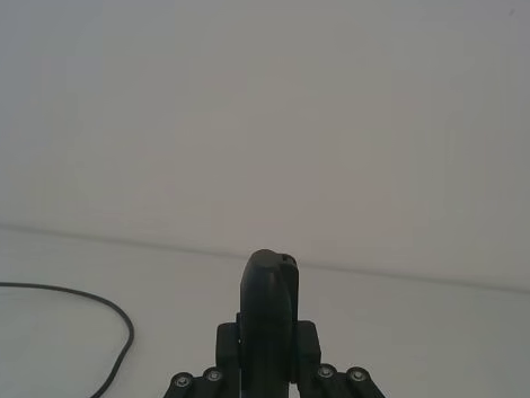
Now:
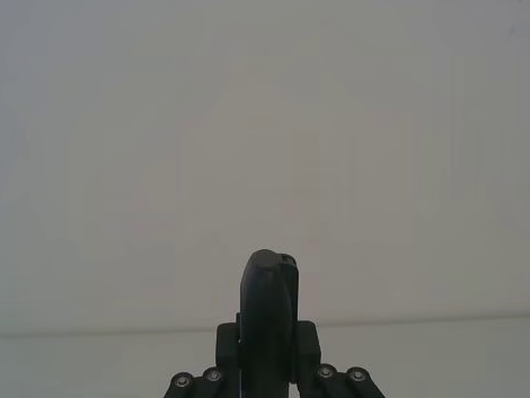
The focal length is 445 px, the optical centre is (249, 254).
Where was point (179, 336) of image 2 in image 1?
[140, 245]
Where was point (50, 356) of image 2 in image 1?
[5, 241]
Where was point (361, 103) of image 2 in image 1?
[362, 49]
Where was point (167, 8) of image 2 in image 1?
out of view
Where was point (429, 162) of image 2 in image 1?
[411, 122]
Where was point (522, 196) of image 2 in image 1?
[485, 172]
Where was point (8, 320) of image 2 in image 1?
out of view
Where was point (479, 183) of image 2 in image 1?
[451, 151]
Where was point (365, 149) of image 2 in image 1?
[356, 96]
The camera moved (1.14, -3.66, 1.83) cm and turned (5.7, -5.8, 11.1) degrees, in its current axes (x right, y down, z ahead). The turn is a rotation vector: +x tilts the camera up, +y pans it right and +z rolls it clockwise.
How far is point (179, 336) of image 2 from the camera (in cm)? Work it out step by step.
Same point in image 1: (140, 245)
Lens distortion: small
Corrected for the turn = (140, 245) rotated by (-5.7, 5.8, -11.1) degrees = (191, 305)
Parallax in y = 305 - 336 = -31 px
Pixels from centre = 305 - 254 = 51 px
Depth = (focal length × move down - pixels from centre × move ahead) / parallax = (445 × (-3.66) - 51 × 1.83) / (-31) = (-1628.7 - 93.33) / (-31) = -1722.03 / (-31) = 55.5 cm
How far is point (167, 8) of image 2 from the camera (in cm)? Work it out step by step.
Same point in image 1: out of view, so can't triangulate
Estimated depth ≈ 44.4 cm
